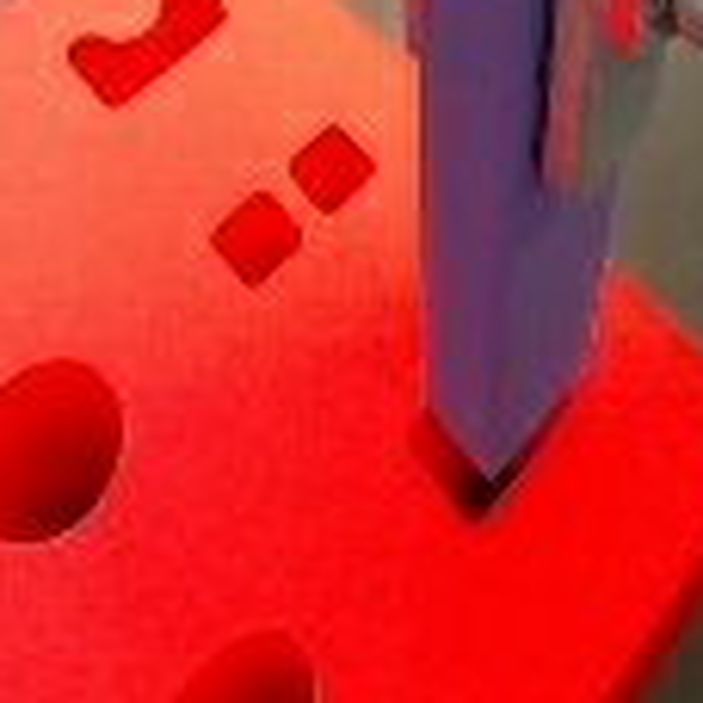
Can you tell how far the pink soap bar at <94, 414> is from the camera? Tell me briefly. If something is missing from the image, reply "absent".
absent
Find the bar and give the pixel. If something is missing from the image, reply "absent".
<514, 120>
Is a red block in the frame? (Y/N)
Y.
